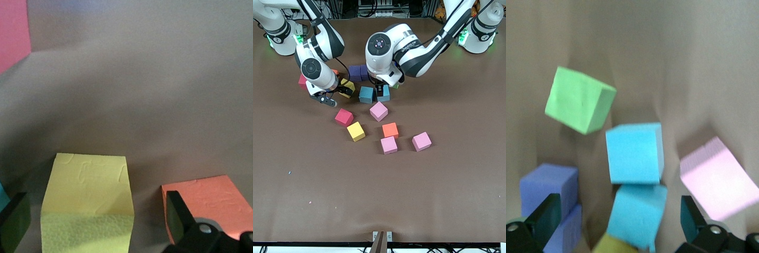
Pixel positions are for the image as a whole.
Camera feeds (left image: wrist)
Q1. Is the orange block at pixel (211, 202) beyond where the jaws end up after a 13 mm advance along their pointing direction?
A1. yes

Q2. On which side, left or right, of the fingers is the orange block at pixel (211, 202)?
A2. right

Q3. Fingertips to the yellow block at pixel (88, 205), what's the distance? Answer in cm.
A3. 1.2

